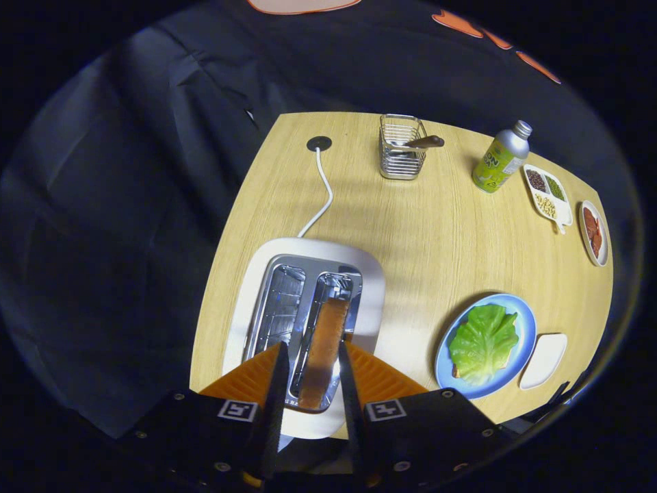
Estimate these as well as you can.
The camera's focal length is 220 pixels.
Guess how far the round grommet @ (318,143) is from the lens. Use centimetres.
I'd say 45.5 cm.
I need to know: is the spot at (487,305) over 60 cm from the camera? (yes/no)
no
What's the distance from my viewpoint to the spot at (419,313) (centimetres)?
Somewhere near 31.2 cm.
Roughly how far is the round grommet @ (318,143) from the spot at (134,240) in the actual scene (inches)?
I get 21.9 in.
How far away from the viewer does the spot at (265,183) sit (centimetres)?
Approximately 44.3 cm.
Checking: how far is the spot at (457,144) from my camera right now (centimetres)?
40.5 cm from the camera.
